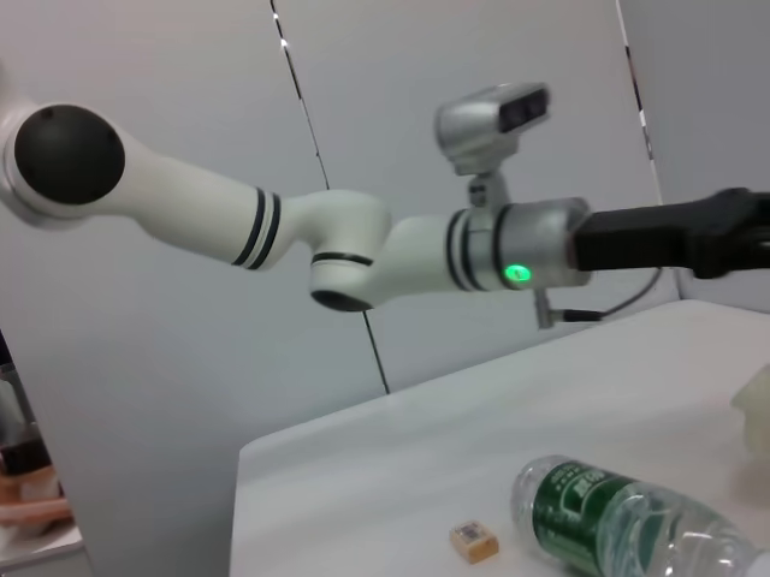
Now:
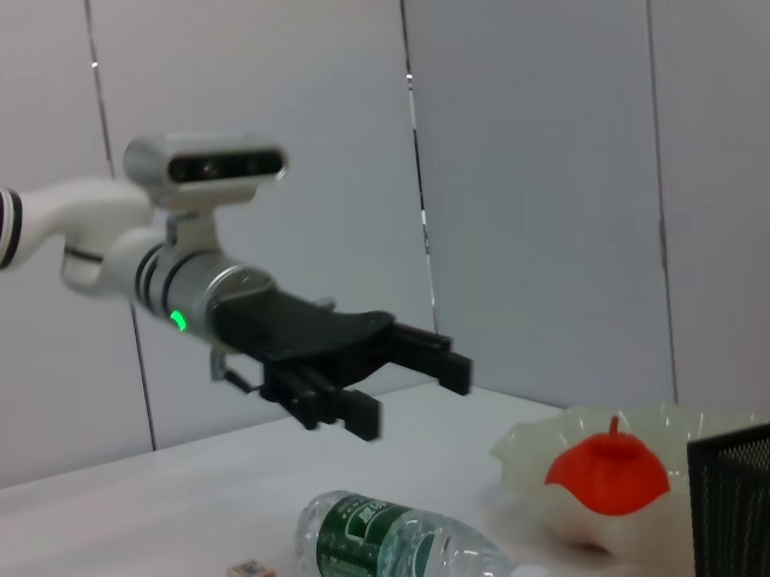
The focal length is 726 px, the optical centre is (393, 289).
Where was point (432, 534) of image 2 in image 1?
[660, 514]
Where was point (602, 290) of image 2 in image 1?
out of view
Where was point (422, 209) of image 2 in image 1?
[640, 110]
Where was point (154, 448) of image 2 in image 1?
[387, 392]
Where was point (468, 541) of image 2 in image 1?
[699, 521]
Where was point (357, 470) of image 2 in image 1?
[585, 414]
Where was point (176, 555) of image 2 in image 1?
[405, 510]
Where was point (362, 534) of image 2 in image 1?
[578, 509]
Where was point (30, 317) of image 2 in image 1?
[261, 282]
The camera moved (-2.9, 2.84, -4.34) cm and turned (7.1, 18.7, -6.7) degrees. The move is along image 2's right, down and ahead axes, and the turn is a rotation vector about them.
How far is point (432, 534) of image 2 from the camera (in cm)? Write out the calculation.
Match in image 1: (660, 514)
Lens distortion: small
With the camera's turn undone = (660, 514) rotated by (-7.1, -18.7, 6.7) degrees = (386, 617)
Parallax in y = 617 - 534 = 83 px
Pixels from centre = 617 - 289 = 328 px
Depth = (focal length · move down - pixels from centre · move ahead) / parallax = (726 · 2.84 - 328 · (-4.34)) / 83 = (2061.84 - (-1423.52)) / 83 = 3485.36 / 83 = 42.0 cm
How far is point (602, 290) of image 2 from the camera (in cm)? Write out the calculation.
Match in image 1: out of view, so can't triangulate
Estimated depth ≈ 76.5 cm
